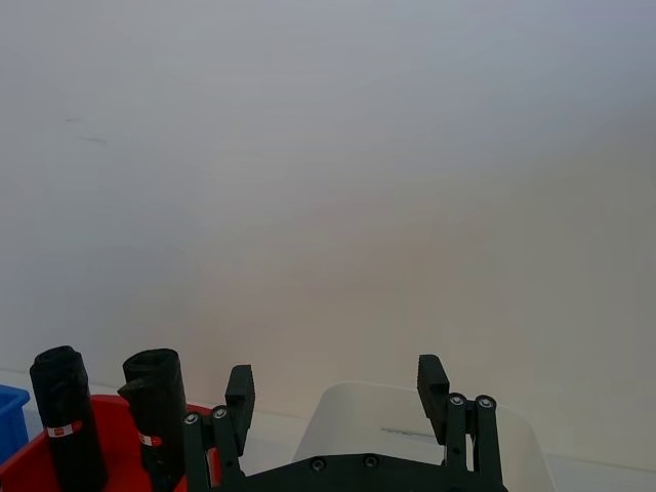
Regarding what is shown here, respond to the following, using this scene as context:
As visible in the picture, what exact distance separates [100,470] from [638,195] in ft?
1.964

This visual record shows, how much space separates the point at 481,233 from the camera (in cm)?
41.4

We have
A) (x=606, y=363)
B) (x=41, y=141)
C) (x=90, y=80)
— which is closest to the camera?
(x=606, y=363)

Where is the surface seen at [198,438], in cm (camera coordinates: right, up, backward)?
(-4.2, -6.3, -13.1)

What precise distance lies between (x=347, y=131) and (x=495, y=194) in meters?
0.161

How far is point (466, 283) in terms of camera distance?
0.432 metres

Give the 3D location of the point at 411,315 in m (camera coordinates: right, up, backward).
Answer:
(0.096, -0.078, -0.456)

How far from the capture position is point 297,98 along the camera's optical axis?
0.418 meters

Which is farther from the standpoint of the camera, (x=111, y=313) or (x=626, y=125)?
(x=111, y=313)

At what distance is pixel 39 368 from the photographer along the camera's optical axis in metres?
0.360

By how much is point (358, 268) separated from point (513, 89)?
0.234 meters

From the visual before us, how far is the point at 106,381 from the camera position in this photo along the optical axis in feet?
1.920

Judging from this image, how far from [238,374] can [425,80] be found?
33.8cm

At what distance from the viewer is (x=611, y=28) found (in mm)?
345

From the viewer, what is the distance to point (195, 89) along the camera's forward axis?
17.26 inches

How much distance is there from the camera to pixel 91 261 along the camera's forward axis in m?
0.530

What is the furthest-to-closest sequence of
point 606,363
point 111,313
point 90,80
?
1. point 111,313
2. point 90,80
3. point 606,363

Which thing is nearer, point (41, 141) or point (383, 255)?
point (383, 255)

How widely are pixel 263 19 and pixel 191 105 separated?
120 millimetres

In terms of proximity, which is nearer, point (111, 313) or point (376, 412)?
point (376, 412)

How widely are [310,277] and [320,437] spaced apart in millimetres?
170

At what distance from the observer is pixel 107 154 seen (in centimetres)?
48.3

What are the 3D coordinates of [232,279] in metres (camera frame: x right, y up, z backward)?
(-0.115, -0.040, -0.492)
